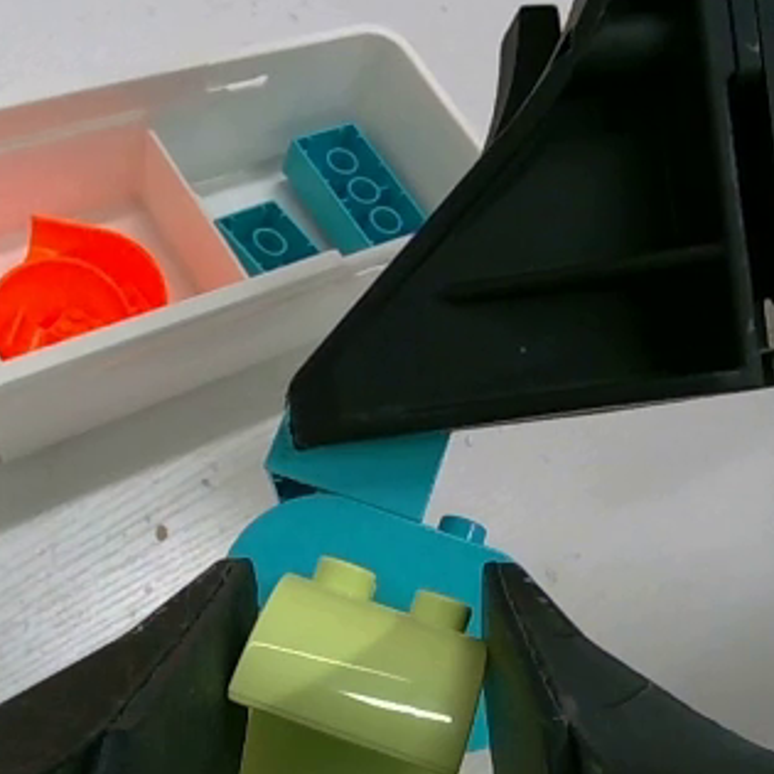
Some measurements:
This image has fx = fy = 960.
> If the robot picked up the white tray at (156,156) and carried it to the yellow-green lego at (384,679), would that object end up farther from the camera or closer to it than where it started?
closer
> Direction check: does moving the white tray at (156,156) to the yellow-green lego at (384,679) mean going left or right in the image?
right
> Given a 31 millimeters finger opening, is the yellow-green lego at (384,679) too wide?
No.
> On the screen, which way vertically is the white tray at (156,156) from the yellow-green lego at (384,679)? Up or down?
up
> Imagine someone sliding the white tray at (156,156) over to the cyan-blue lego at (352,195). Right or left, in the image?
right
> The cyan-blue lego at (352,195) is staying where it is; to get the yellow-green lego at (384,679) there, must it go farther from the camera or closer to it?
farther
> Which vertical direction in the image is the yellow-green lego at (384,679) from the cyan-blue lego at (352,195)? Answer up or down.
down
